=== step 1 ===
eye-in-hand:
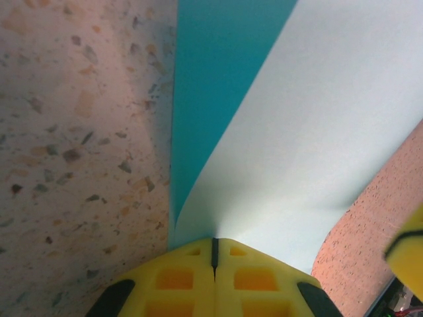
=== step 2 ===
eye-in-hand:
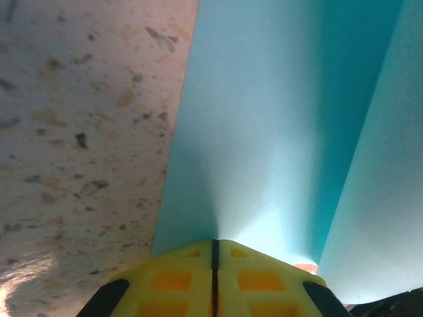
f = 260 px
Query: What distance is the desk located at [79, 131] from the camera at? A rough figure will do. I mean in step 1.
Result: 55 mm
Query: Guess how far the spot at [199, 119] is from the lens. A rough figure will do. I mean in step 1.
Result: 73 mm
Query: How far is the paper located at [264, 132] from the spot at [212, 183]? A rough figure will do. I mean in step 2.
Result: 22 mm
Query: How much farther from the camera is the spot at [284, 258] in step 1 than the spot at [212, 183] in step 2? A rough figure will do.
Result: 58 mm
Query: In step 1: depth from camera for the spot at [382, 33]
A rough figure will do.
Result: 119 mm
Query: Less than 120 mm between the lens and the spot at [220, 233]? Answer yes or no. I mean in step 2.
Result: yes
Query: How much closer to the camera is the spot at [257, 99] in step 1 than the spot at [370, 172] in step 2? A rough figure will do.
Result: 22 mm
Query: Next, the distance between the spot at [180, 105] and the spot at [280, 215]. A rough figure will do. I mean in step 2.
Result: 65 mm
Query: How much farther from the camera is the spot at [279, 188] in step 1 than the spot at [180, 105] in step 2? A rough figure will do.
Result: 49 mm
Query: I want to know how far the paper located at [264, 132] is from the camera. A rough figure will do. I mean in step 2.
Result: 79 mm
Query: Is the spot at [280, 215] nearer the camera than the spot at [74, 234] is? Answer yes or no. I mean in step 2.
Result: no
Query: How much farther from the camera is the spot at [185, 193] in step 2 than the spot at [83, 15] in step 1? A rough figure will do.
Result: 25 mm
